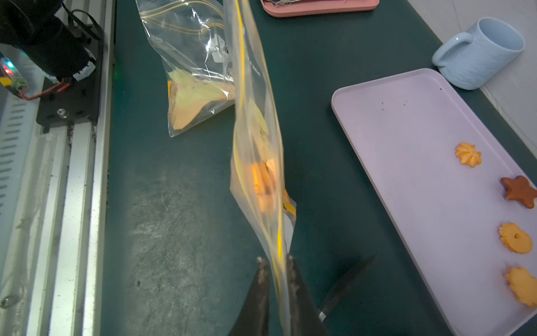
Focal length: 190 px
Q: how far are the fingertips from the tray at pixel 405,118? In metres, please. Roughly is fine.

About 0.39 m straight-line.

